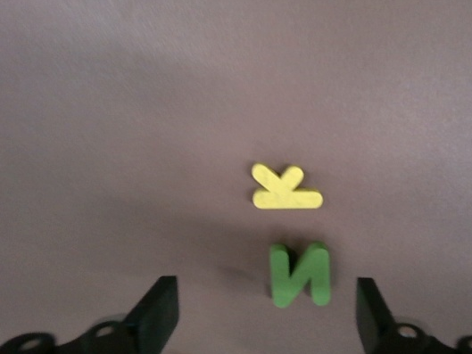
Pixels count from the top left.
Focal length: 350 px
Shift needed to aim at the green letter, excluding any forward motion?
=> right: 0.023 m, up: 0.012 m
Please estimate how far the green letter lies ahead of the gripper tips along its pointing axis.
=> approximately 0.011 m
